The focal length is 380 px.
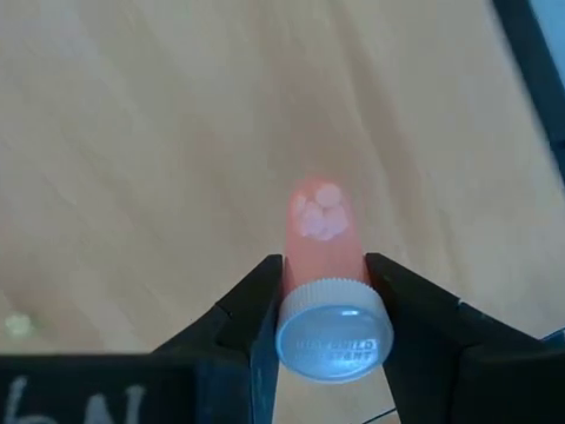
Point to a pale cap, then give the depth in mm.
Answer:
(334, 337), 83 mm

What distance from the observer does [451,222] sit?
15.9 cm

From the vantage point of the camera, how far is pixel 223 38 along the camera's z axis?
0.461ft

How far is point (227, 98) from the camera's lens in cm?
14.6

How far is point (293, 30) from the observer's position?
140 millimetres

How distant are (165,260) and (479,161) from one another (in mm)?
138

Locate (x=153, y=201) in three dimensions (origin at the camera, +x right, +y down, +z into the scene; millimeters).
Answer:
(-53, -4, 155)

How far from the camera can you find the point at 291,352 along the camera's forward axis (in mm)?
85

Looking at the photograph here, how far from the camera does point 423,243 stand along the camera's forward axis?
16.0 cm

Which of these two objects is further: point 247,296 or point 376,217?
point 376,217

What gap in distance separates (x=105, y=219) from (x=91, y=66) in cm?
6.1

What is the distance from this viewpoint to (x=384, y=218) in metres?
0.157

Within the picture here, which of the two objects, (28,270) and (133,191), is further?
(28,270)

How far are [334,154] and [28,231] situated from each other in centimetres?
29.1

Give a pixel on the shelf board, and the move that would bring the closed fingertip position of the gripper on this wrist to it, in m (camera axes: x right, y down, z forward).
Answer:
(121,140), offset (-0.075, -0.047, 0.040)

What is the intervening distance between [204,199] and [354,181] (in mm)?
62

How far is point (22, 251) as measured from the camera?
32.1cm

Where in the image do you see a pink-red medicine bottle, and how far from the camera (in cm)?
(319, 226), 10.9 cm

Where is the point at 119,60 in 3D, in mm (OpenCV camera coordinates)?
(-62, -57, 142)

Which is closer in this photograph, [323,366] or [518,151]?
[323,366]
